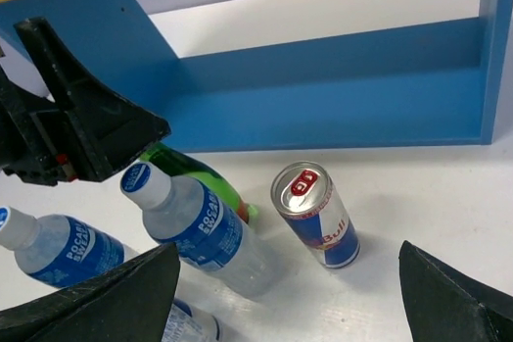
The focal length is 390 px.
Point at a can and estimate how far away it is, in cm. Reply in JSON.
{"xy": [304, 196], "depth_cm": 31.2}
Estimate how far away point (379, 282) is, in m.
0.393
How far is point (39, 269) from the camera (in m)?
0.328
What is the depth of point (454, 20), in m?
0.516
